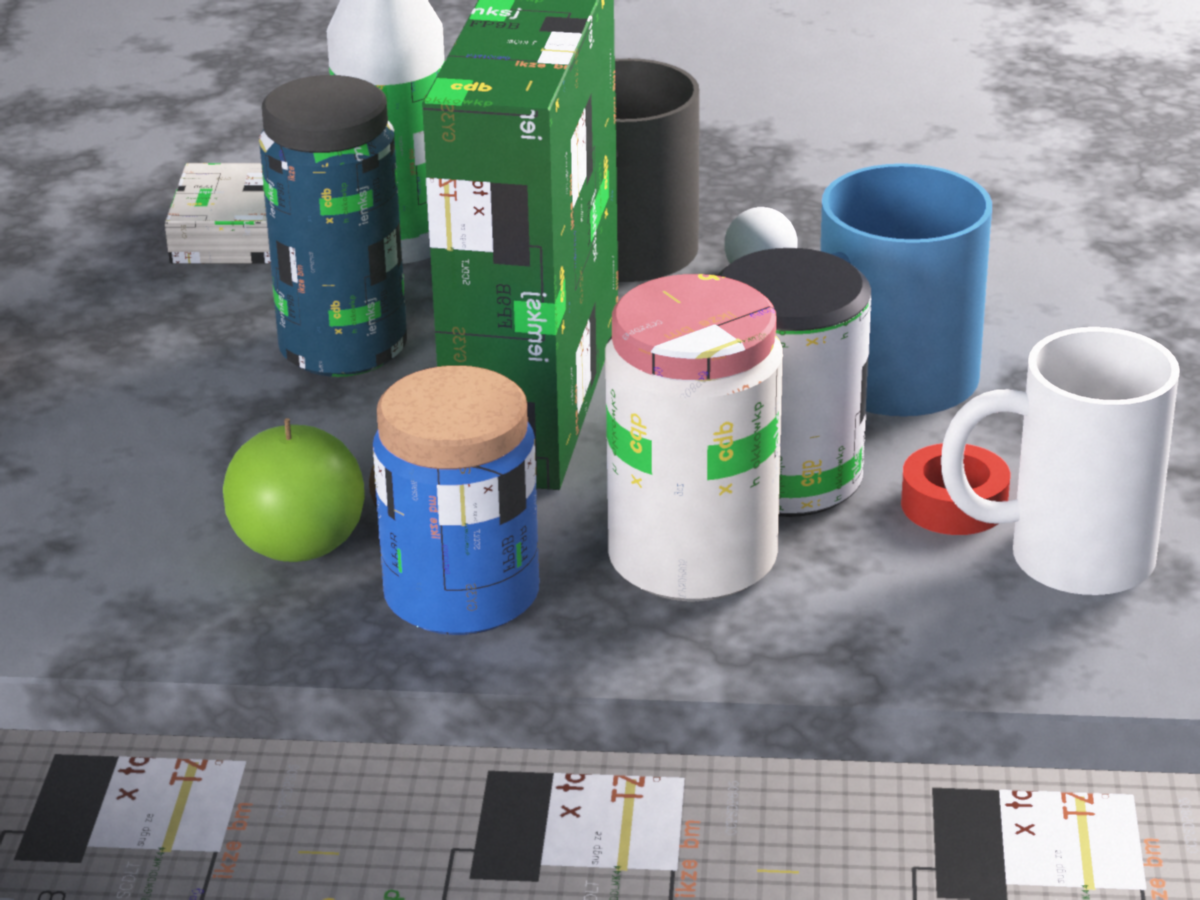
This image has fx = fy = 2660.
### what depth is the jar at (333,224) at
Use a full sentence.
In this image, the depth of the jar at (333,224) is roughly 1.33 meters.

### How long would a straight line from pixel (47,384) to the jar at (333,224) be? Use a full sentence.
The distance from pixel (47,384) to the jar at (333,224) is 0.18 meters.

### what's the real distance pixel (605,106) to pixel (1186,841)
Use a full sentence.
The estimated distance from pixel (1186,841) to pixel (605,106) is 1.21 meters.

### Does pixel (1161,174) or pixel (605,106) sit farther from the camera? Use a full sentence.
Of pixel (1161,174) and pixel (605,106), the more distant from the viewpoint is pixel (1161,174).

